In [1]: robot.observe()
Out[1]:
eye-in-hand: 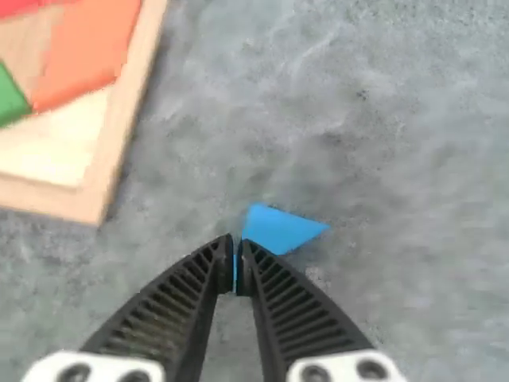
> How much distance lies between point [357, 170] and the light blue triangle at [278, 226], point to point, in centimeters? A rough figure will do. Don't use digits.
five centimetres
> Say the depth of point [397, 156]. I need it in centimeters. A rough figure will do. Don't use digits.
eighteen centimetres
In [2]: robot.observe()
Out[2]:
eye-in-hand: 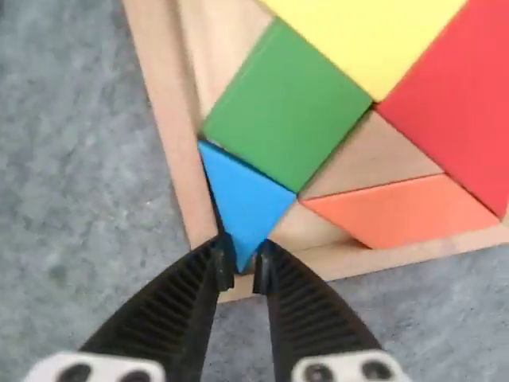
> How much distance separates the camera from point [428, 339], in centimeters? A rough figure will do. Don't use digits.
sixteen centimetres
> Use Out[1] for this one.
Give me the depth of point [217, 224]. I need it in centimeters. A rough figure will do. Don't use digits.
fifteen centimetres
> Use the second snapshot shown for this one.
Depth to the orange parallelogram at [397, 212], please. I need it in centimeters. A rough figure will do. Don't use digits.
twelve centimetres
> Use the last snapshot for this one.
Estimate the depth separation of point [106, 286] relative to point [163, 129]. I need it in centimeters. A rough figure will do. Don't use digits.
two centimetres
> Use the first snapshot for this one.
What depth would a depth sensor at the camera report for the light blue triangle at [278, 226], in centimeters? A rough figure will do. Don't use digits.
fifteen centimetres
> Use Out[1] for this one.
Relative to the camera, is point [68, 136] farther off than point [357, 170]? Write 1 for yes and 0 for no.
0
